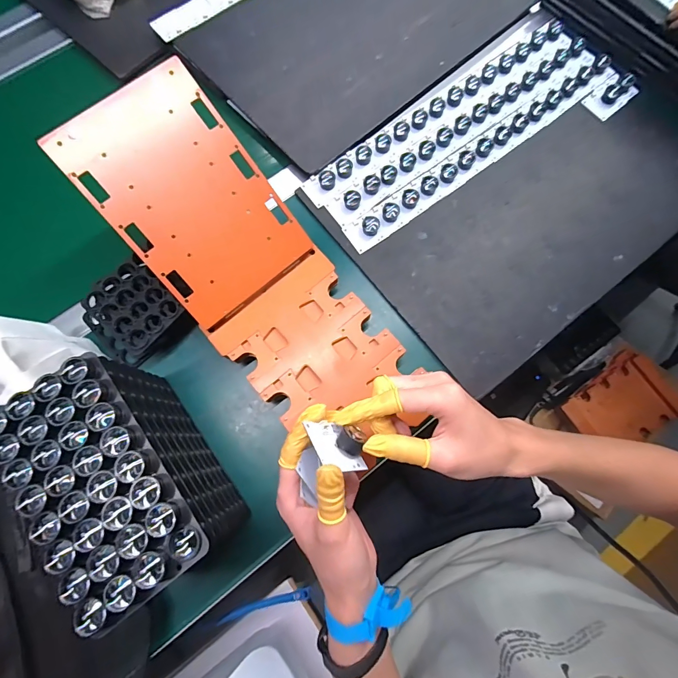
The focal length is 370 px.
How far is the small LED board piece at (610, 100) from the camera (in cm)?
53.6
